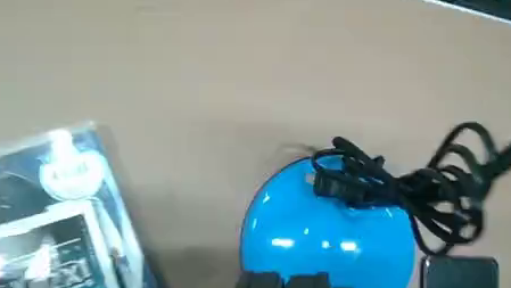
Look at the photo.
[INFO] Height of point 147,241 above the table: 0.0cm.
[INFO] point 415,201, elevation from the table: 11.9cm.
